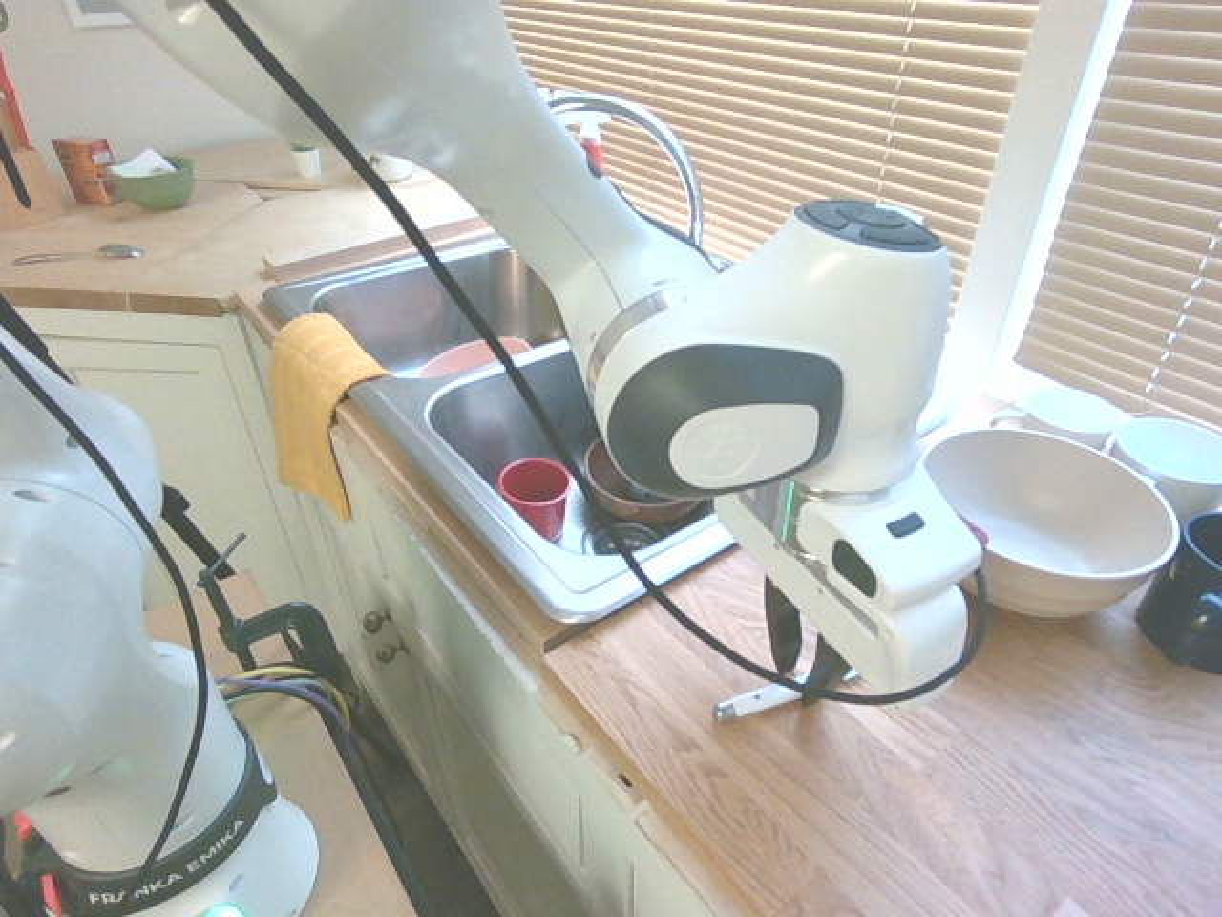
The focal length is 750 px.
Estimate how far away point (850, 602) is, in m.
0.43
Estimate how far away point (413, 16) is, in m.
0.23
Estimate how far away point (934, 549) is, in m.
0.38
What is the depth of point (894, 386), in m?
0.35
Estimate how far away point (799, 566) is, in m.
0.47
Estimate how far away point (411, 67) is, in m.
0.24
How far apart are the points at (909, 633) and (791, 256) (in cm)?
19.7
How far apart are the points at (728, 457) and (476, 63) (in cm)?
18.8
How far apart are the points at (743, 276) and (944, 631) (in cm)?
21.0
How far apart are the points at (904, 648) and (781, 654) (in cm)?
17.7
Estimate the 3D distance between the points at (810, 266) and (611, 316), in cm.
9.7
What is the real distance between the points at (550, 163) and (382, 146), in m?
0.10
